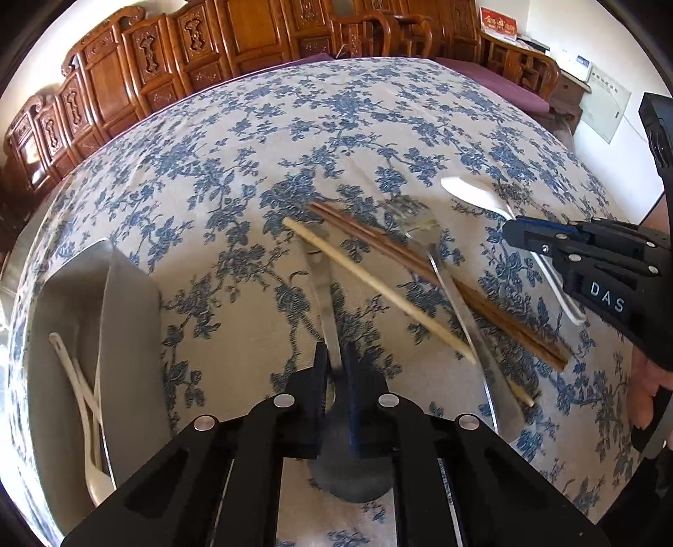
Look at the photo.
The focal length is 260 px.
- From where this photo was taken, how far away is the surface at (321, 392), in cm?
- 8.7 centimetres
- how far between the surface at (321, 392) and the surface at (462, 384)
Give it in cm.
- 8.0 centimetres
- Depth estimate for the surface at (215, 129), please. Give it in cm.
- 27.1 centimetres
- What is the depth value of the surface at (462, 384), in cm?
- 11.8 centimetres
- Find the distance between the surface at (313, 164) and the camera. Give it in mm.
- 207 millimetres
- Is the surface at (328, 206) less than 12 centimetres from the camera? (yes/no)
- no
